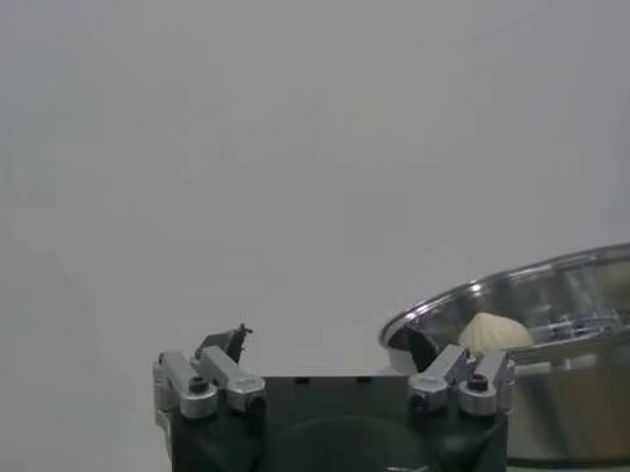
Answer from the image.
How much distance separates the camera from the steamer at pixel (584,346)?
9.2 in
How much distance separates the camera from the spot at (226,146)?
25.5 in
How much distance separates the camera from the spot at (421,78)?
28.8 in
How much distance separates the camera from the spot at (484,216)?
28.7 in
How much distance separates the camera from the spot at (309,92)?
26.9 in
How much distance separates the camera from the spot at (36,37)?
23.7 in
